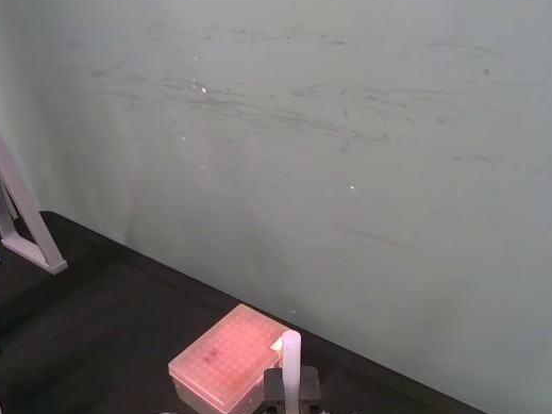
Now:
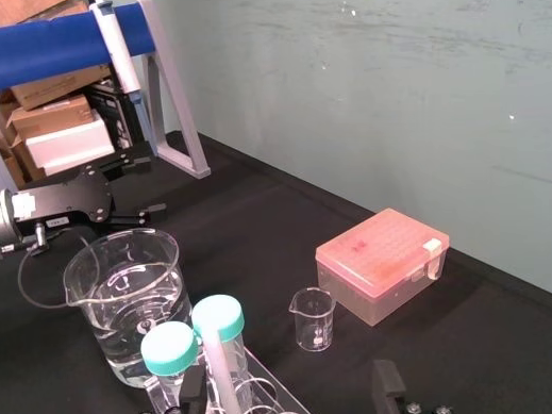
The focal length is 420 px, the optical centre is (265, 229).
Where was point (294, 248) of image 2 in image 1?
[154, 351]
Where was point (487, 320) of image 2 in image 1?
[336, 410]
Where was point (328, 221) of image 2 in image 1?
[189, 314]
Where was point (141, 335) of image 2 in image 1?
out of view
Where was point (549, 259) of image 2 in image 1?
[401, 307]
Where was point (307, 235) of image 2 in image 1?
[168, 334]
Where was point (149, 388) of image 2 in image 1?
out of view
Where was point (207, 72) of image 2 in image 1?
[69, 137]
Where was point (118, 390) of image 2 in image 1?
out of view
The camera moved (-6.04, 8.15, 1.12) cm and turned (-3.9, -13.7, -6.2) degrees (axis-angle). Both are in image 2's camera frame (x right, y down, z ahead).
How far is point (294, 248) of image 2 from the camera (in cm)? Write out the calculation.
Match in image 1: (154, 351)
Lens distortion: small
Corrected for the turn = (154, 351) rotated by (3.9, 13.7, 6.2) degrees = (247, 310)
Shift in y = 310 - 248 = 62 px
Pixels from centre = 310 - 229 = 81 px
Depth = (focal length * move down - pixels from centre * move ahead) / shift = (420 * 8.15 - 81 * 1.12) / 62 = (3423 - 90.72) / 62 = 3332.28 / 62 = 53.7 cm
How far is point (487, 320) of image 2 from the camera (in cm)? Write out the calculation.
Match in image 1: (336, 410)
Lens distortion: small
Corrected for the turn = (336, 410) rotated by (3.9, 13.7, 6.2) degrees = (422, 400)
Shift in y = 400 - 320 = 80 px
Pixels from centre = 400 - 229 = 171 px
Depth = (focal length * move down - pixels from centre * move ahead) / shift = (420 * 8.15 - 171 * 1.12) / 80 = (3423 - 191.52) / 80 = 3231.48 / 80 = 40.4 cm
